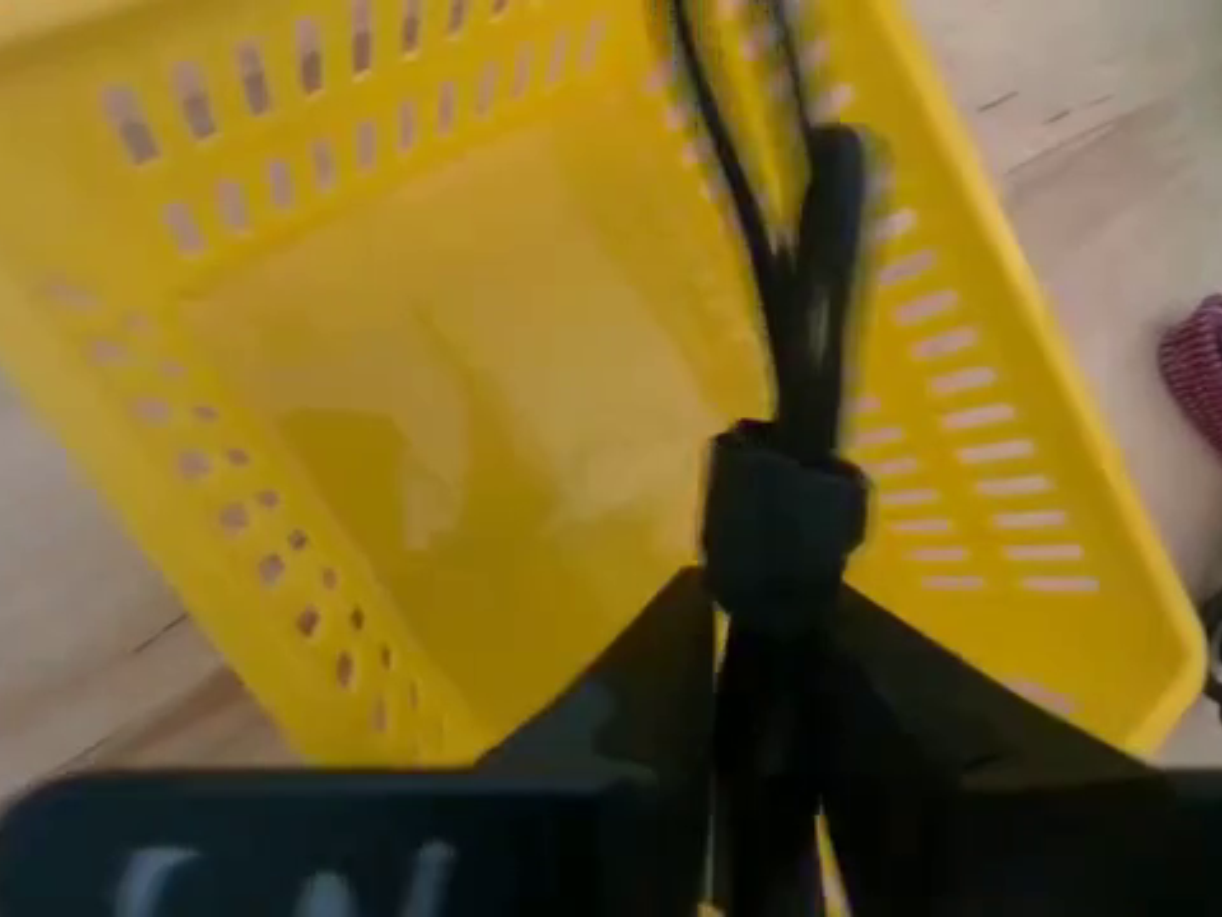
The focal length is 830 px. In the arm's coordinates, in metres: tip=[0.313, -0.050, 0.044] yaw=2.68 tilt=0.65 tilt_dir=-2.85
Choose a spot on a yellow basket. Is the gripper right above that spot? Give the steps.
Yellow basket: at (322, 332)
Going straight down, the gripper lands at: (615, 588)
Offset right in the image: about -0.050 m
Offset up in the image: about 0.042 m
Image right, in the arm's axes = (cos(yaw), sin(yaw)) = (cos(2.68), sin(2.68)) = (-0.895, 0.445)
Image up, in the arm's axes = (-sin(yaw), cos(yaw)) = (-0.445, -0.895)
Move = offset right * image right + offset up * image up = -0.050 * (-0.895, 0.445) + 0.042 * (-0.445, -0.895) = (0.026, -0.060) m
Goal = tip + move = (0.313, -0.050) + (0.026, -0.060) = (0.339, -0.110) m
Distance to move = sqrt(0.026^2 + (-0.060)^2) = 0.065 m
Lined up (within 0.02 m)? 0.065 >= 0.02, so no
